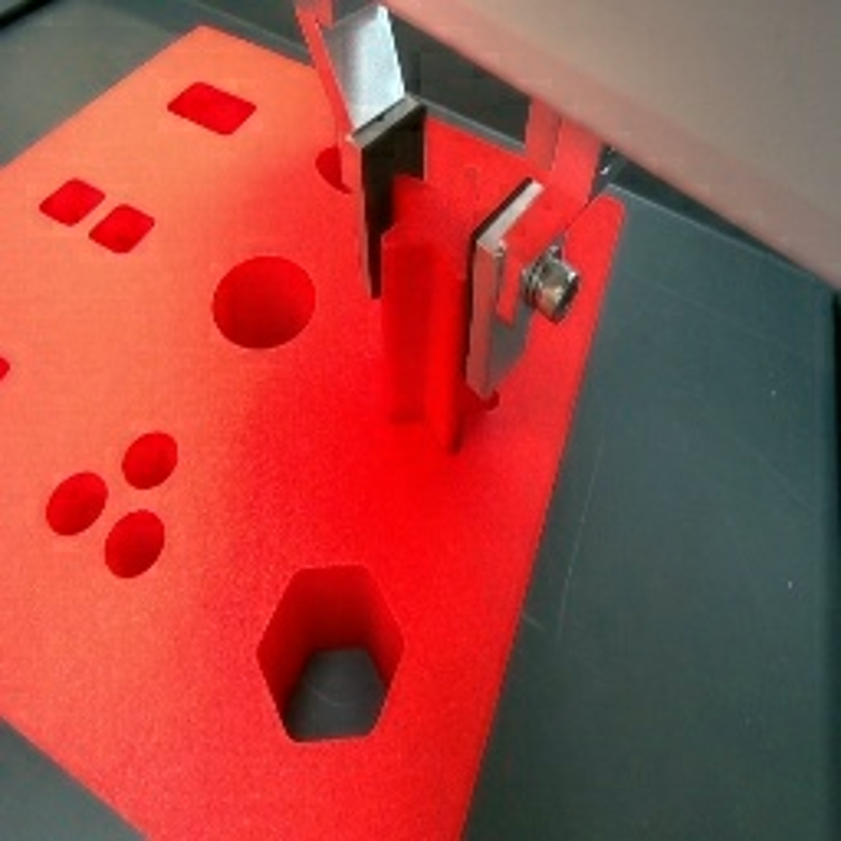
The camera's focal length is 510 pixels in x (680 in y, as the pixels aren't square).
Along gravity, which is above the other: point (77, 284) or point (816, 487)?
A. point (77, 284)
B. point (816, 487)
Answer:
A
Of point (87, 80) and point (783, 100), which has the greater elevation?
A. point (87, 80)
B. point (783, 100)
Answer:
B
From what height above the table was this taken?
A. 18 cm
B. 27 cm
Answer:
A
